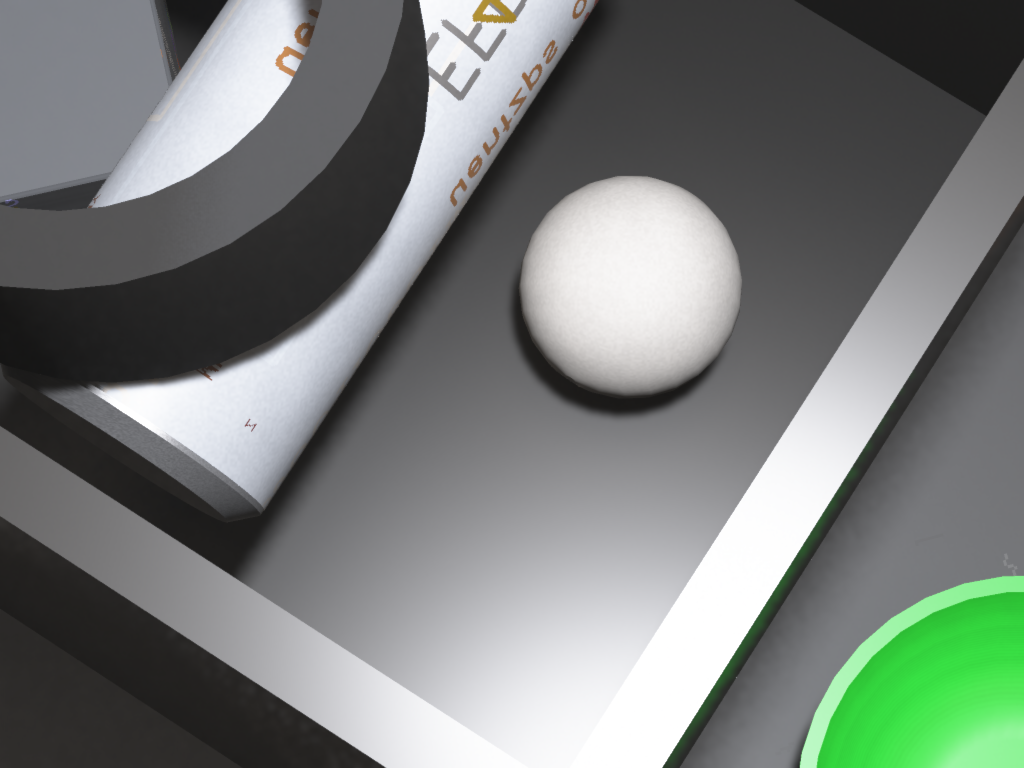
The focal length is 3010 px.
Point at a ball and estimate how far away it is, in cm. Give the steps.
Position in the image: (630, 287)
Endpoints: (519, 287), (741, 287)
Apparent span = 741 − 519 = 222 px
Real span ≈ 4.2 cm
Depth = focal length × real span / apparent span = 3010 × 4.2 / 222 = 56.9 cm
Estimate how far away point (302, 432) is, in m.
0.503
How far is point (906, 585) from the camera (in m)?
0.591
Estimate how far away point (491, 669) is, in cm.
58.4
